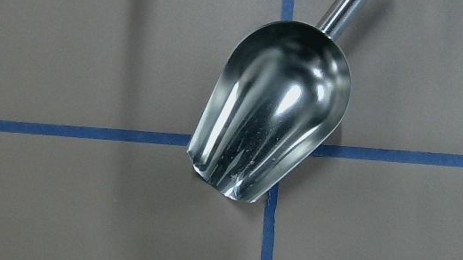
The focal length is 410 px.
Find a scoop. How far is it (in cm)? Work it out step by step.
Location: (279, 100)
Edge pixels: (252, 33), (350, 82)
Apparent span = √((350 − 252)² + (82 − 33)²) = 110 px
Real span ≈ 8.2 cm
Distance = focal length × real span / apparent span = 410 × 8.2 / 110 = 30.6 cm
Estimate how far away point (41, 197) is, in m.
0.359
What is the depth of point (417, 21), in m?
0.345
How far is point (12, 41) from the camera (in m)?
0.371
